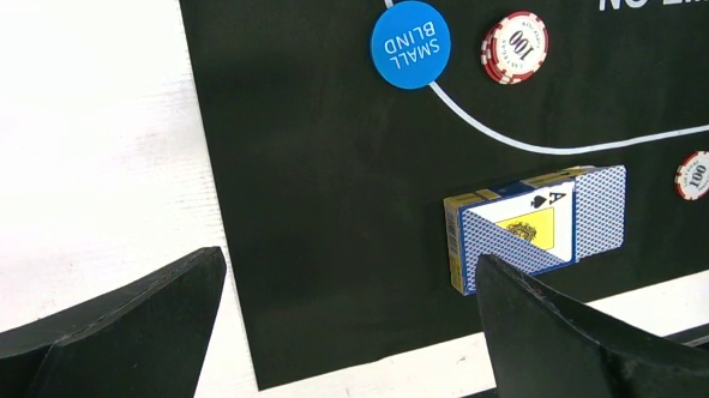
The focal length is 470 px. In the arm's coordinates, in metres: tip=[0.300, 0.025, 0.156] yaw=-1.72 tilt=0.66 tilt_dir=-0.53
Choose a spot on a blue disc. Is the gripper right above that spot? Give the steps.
Blue disc: at (409, 36)
Spot straight below the gripper: (290, 173)
Error right in the picture ≈ 0.072 m
Error up in the picture ≈ 0.080 m
Picture right, in the arm's axes = (cos(yaw), sin(yaw)) = (cos(-1.72), sin(-1.72)) = (-0.149, -0.989)
Picture up, in the arm's axes = (-sin(yaw), cos(yaw)) = (0.989, -0.149)
Move = error right × picture right + error up × picture up = 0.072 × (-0.149, -0.989) + 0.080 × (0.989, -0.149) = (0.068, -0.083) m
New position = tip + move = (0.300, 0.025) + (0.068, -0.083) = (0.368, -0.058) m
Distance to move = √(0.068² + (-0.083)²) = 0.107 m
Lined up (within 0.02 m)? 0.107 ≥ 0.02, so no
